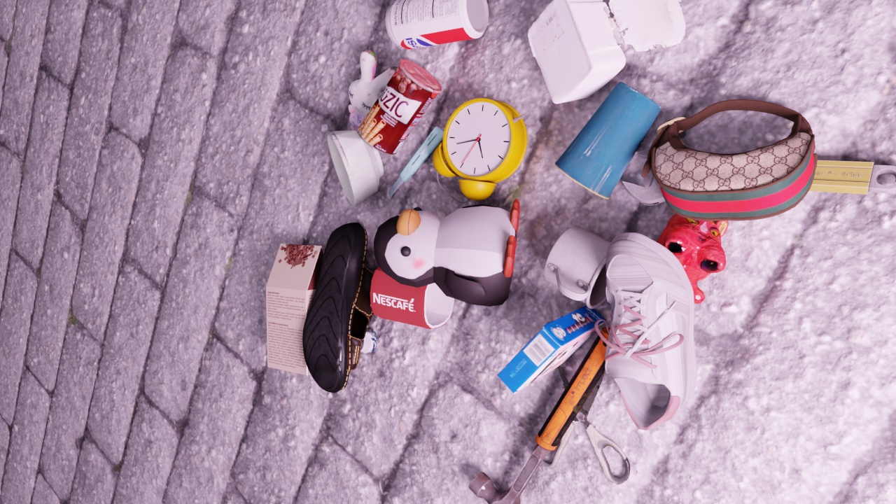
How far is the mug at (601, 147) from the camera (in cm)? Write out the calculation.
Edges: (637, 91), (579, 184)
Real size parallel to the image plane ≈ 13.1 cm
Size in pixels = √((637 − 579)² + (184 − 91)²) = 110 px
Focal length ≈ 640 px
Depth = focal length × real size / size in pixels = 640 × 13.1 / 110 = 76.2 cm
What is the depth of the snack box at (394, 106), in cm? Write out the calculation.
Edges: (425, 68), (374, 147)
Real size parallel to the image plane ≈ 13.6 cm
Size in pixels = √((425 − 374)² + (147 − 68)²) = 94 px
Depth = focal length × real size / size in pixels = 640 × 13.6 / 94 = 92.6 cm
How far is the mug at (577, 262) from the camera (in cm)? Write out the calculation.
Edges: (577, 226), (577, 300)
Real size parallel to the image plane ≈ 8.9 cm
Size in pixels = 300 − 226 = 74 px
Depth = focal length × real size / size in pixels = 640 × 8.9 / 74 = 77.0 cm
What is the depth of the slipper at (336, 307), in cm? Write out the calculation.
Edges: (363, 227), (320, 388)
Real size parallel to the image plane ≈ 26.3 cm
Size in pixels = √((363 − 320)² + (388 − 227)²) = 167 px
Depth = focal length × real size / size in pixels = 640 × 26.3 / 167 = 100.8 cm
